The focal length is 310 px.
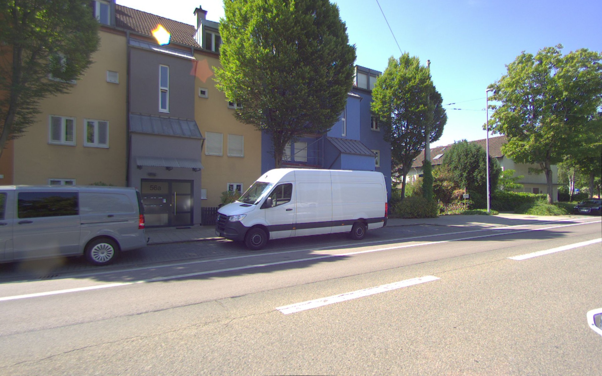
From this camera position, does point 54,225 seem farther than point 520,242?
No

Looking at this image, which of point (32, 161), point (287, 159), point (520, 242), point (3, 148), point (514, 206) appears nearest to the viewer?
point (520, 242)

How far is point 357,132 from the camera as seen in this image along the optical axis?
21635mm

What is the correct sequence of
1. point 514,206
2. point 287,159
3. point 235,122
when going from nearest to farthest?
1. point 235,122
2. point 287,159
3. point 514,206

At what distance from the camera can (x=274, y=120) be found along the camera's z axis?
14.8 m

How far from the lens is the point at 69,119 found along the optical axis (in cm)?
1415

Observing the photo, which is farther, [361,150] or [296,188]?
[361,150]

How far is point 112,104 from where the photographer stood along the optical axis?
14793 millimetres

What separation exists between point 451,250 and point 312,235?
5591mm

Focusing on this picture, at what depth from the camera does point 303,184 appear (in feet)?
35.6

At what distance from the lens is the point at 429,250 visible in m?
8.09

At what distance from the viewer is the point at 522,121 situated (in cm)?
3040

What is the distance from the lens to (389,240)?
1120cm

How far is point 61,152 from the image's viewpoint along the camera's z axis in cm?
1375

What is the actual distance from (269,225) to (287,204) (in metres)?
0.92

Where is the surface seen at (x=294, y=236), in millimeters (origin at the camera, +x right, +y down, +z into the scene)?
(-338, 1723, 12032)

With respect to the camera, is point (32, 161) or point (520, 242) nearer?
point (520, 242)

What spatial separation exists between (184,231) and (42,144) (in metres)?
7.66

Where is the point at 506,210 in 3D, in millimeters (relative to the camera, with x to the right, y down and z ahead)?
(18118, 1714, 27551)

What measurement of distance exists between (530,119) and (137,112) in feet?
110

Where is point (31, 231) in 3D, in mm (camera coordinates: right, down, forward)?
(-6129, 891, 6958)

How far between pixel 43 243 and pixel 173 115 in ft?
30.8

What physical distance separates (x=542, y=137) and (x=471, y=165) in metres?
6.09
